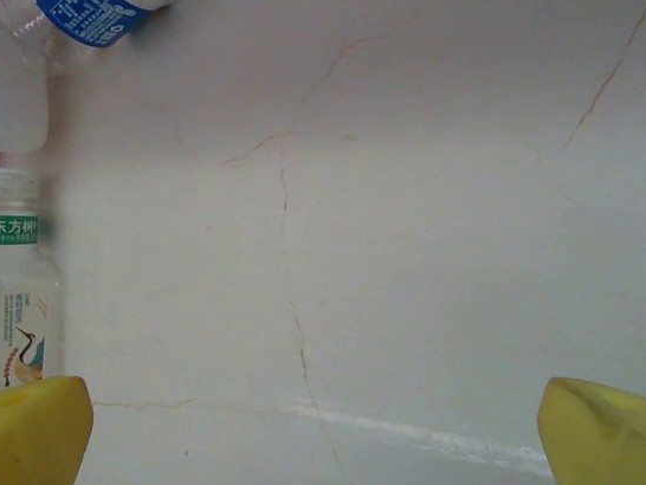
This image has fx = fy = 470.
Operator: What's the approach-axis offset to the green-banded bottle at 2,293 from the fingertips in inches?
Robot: Approx. 6.6 in
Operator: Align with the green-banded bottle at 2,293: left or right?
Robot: Left
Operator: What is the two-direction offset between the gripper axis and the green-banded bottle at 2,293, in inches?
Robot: 7.5 in left, then 3.4 in down
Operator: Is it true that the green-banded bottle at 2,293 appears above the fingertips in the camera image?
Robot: Yes
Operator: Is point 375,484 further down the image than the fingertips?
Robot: Yes
